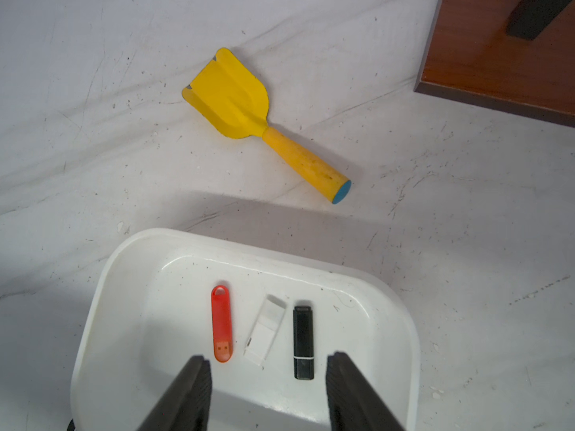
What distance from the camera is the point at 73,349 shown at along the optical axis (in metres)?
0.26

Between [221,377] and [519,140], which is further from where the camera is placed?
[519,140]

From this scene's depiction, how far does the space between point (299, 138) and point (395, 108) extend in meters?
0.10

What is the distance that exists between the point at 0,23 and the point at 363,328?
620 millimetres

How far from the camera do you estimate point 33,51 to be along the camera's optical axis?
343mm

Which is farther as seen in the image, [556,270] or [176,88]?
[176,88]

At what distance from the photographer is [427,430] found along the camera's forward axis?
0.23m

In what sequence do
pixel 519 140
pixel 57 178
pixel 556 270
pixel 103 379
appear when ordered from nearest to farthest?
pixel 103 379, pixel 556 270, pixel 519 140, pixel 57 178

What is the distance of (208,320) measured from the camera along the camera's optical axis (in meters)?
0.26

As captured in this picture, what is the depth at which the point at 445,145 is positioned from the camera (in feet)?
0.91

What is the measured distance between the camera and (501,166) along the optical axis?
0.27 metres

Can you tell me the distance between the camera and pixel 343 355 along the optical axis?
92 millimetres

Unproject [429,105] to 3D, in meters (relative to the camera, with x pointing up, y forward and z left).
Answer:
(0.104, 0.285, -0.143)

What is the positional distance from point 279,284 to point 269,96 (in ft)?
0.63

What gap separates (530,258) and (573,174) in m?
0.08

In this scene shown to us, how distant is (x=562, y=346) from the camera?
0.24 meters

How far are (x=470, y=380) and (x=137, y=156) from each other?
388 mm

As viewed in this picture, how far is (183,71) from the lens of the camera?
0.32m

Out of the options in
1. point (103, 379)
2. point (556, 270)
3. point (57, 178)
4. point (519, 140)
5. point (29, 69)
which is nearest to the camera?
point (103, 379)

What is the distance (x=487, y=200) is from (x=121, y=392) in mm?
380

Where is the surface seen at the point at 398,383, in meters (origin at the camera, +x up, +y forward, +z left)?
(-0.112, 0.196, -0.077)

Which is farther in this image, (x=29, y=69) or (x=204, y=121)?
(x=29, y=69)

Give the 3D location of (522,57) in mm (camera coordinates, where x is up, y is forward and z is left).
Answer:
(139, 271, -220)
